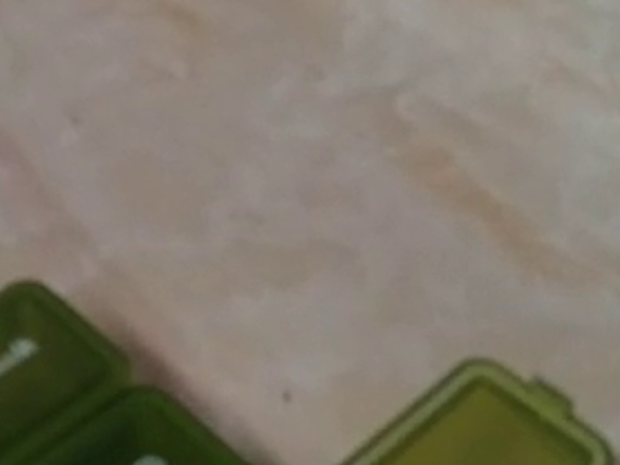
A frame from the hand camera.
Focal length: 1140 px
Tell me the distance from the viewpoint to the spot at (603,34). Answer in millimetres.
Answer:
~290 mm
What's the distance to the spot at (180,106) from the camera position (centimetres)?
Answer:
~25.8 cm
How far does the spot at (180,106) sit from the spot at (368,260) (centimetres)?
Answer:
~6.3 cm
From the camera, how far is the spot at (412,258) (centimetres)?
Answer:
~22.6 cm
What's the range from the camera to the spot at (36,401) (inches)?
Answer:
~6.5 in
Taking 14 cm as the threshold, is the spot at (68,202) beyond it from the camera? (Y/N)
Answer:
Y
